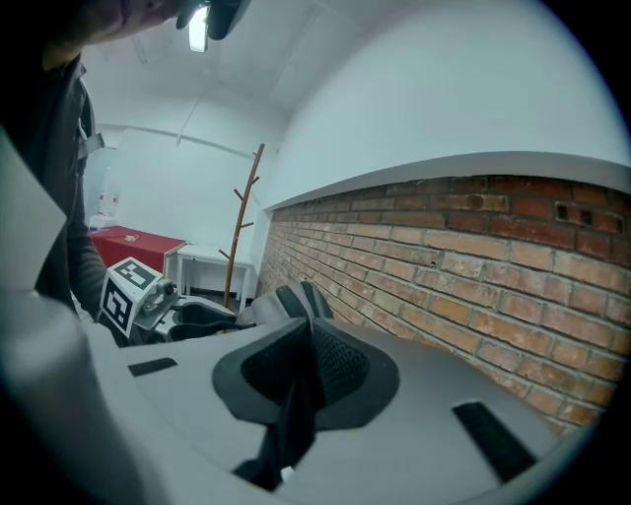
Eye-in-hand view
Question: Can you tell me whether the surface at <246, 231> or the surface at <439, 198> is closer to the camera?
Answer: The surface at <439, 198> sits closer.

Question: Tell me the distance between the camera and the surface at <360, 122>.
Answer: I'd estimate 0.523 m.

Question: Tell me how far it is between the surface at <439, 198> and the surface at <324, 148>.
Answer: Close to 0.659 m.

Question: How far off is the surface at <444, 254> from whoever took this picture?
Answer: That's 0.340 m.

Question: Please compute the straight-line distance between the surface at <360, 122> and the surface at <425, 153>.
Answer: 0.397 m or so.

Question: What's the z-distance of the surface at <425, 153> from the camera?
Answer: It's roughly 0.289 m from the lens.

